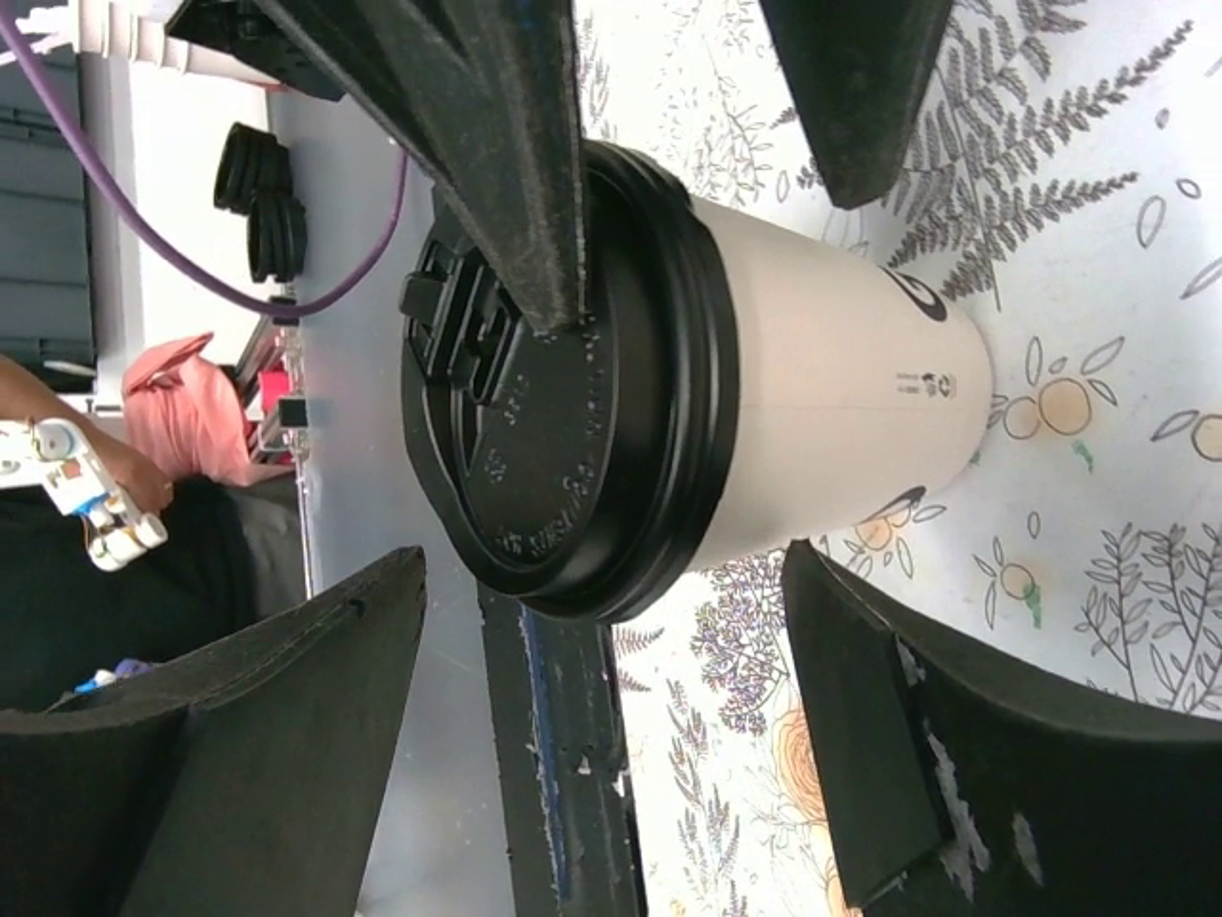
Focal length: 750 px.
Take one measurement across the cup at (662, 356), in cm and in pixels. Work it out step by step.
Actual size ≈ 10.9 cm
Edge pixels: (410, 458), (882, 269)
Size in the image = sqrt((882 - 410)^2 + (458 - 269)^2) = 508 px
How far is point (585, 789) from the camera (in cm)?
35.2
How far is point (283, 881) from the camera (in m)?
0.087
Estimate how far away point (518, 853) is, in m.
0.407
